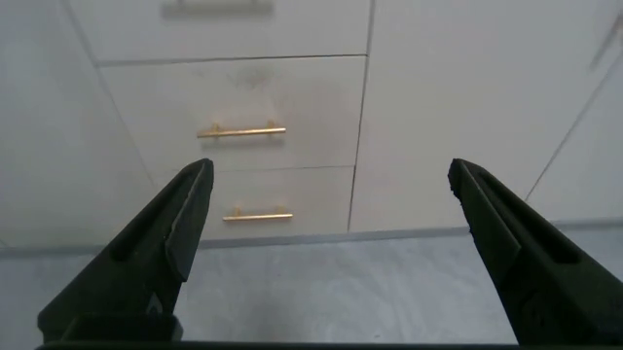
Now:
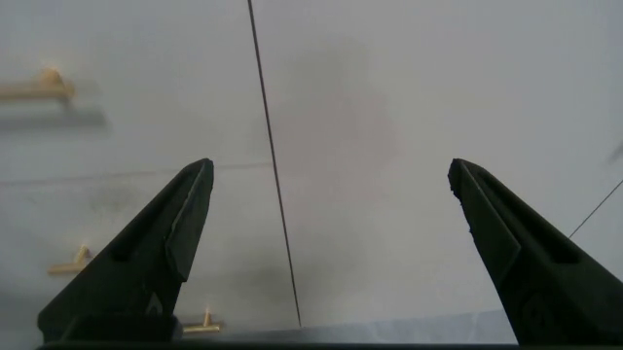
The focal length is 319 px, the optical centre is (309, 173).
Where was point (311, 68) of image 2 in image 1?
out of view
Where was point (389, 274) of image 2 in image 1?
[426, 170]
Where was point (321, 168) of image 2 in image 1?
[403, 55]
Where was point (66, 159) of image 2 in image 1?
[249, 33]
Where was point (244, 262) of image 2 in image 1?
[327, 145]
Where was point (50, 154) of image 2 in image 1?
[241, 27]
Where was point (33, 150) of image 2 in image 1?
[233, 23]
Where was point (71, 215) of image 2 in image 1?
[229, 84]
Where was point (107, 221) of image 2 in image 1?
[250, 92]
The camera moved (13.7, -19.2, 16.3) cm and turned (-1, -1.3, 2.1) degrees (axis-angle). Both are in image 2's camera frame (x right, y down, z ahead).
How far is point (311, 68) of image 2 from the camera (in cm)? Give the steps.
Match in image 1: out of view, so can't triangulate
Estimated depth ≈ 24.0 cm
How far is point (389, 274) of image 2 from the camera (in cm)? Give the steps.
Match in image 1: (426, 170)
Lens distortion: small
With the camera's turn undone = (426, 170) rotated by (1, 1.3, -2.1) degrees = (434, 160)
Shift in y = 160 - 274 = -114 px
Pixels from centre = 160 - 173 = -13 px
Depth = (focal length · move down - pixels from centre · move ahead) / shift = (319 · (-19.2) - (-13) · 16.3) / (-114) = (-6124.8 - (-211.9)) / (-114) = -5912.9 / (-114) = 51.9 cm
